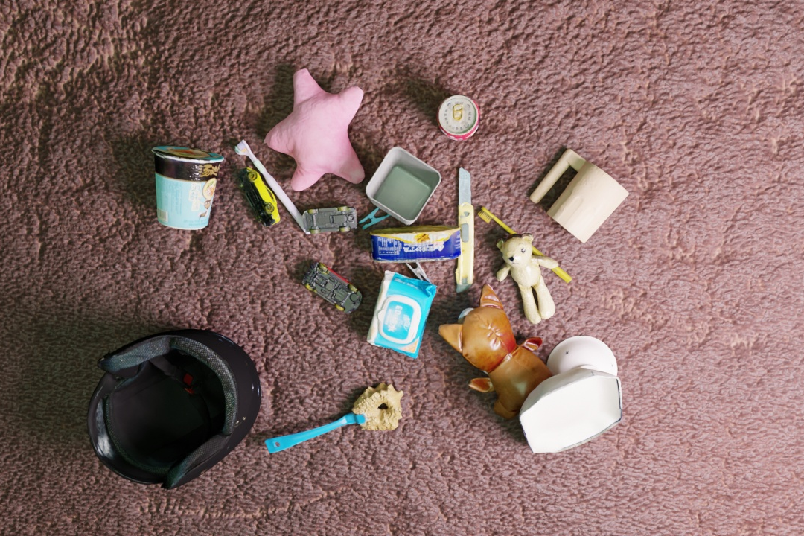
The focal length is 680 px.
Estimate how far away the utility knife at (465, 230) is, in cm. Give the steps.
Opposite edges: (467, 171), (462, 291)
Actual size across the view ≈ 20.1 cm
Apparent size = √((467 - 462)² + (291 - 171)²) = 120 px
Distance from the camera = focal length × actual size / apparent size = 680 × 20.1 / 120 = 113.9 cm
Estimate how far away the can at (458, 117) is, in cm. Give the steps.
Opposite edges: (459, 94), (459, 140)
Actual size across the view ≈ 7.2 cm
Apparent size = 140 - 94 = 46 px
Distance from the camera = focal length × actual size / apparent size = 680 × 7.2 / 46 = 106.4 cm
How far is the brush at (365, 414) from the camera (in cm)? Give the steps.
Opposite edges: (264, 441), (401, 414)
Actual size across the view ≈ 24.0 cm
Apparent size = √((401 - 264)² + (441 - 414)²) = 140 px
Distance from the camera = focal length × actual size / apparent size = 680 × 24.0 / 140 = 116.6 cm
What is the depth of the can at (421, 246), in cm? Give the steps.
Opposite edges: (371, 247), (461, 241)
Actual size across the view ≈ 14.7 cm
Apparent size = √((461 - 371)² + (247 - 241)²) = 90 px
Distance from the camera = focal length × actual size / apparent size = 680 × 14.7 / 90 = 111.1 cm
